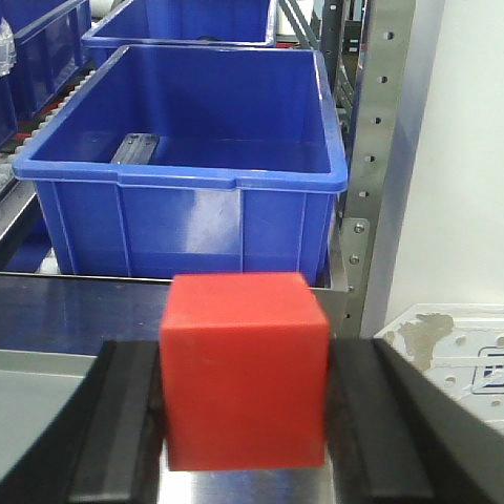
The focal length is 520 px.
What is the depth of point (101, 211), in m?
0.567
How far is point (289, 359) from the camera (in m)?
0.104
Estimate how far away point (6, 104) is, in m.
0.921
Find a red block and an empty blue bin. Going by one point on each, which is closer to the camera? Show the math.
Red block: pixel (245, 368), depth ≈ 10.3 cm
Empty blue bin: pixel (191, 201), depth ≈ 54.9 cm
Comparison: 10.3 < 54.9
Closer to the camera: red block
